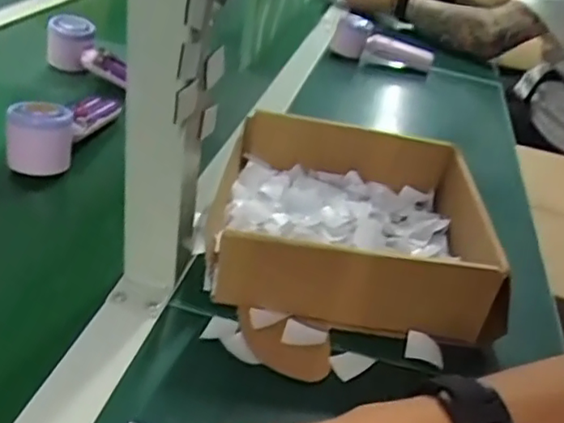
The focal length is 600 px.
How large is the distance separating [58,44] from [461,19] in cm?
69.5

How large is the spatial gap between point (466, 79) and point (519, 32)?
10.43 inches

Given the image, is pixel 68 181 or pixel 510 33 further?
pixel 510 33

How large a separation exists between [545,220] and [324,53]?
45.5 cm

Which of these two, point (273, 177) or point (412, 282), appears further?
point (273, 177)

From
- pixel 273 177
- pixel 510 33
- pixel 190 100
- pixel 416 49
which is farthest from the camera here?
pixel 510 33

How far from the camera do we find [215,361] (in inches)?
15.78

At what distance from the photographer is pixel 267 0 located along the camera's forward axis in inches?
96.61

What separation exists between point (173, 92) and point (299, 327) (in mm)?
189

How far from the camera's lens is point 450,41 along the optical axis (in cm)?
114.7

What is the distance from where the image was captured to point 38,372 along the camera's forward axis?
1.827 feet

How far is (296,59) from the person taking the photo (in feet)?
3.642

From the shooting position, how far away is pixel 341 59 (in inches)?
39.72

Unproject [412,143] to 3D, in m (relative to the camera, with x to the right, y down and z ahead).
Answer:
(0.127, -0.065, 0.580)

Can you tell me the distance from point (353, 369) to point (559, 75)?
3.488 ft

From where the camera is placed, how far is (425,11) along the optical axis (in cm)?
116.9

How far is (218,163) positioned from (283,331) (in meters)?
0.172

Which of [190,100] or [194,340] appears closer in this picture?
[190,100]

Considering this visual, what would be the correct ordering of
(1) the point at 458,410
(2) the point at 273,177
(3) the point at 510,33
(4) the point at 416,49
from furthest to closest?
(3) the point at 510,33, (4) the point at 416,49, (2) the point at 273,177, (1) the point at 458,410

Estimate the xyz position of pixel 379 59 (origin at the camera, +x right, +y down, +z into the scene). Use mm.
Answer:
(161, -250, 986)

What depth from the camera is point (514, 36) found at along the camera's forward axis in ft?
3.732

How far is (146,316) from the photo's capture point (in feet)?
1.390

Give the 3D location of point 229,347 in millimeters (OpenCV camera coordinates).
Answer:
(-36, 93, 411)
